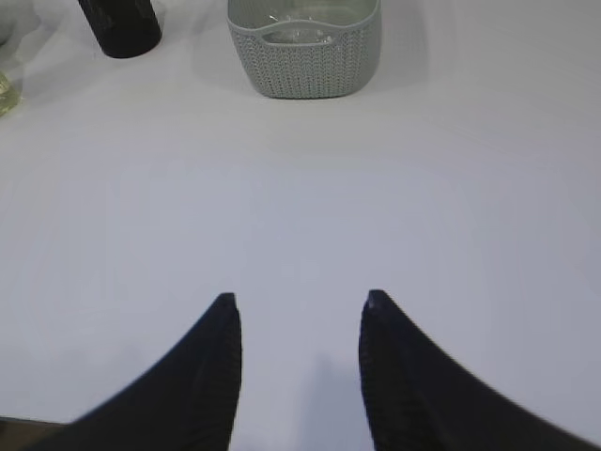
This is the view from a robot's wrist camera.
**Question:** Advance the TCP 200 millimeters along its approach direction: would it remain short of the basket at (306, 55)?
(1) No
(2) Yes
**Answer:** 2

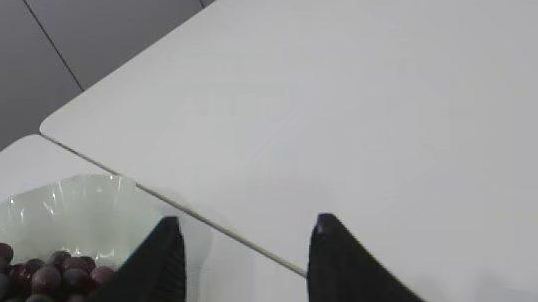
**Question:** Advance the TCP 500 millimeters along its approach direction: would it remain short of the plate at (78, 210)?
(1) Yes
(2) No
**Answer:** 2

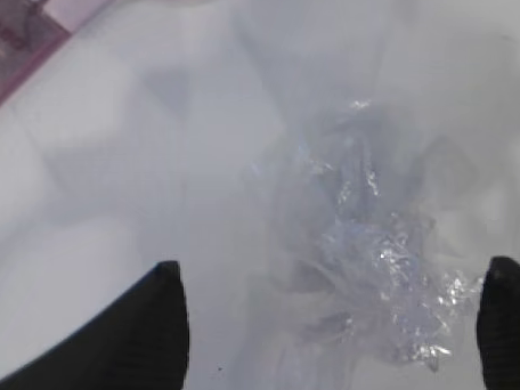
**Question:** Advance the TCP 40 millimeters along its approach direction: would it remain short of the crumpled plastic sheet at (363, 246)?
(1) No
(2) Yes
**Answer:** 2

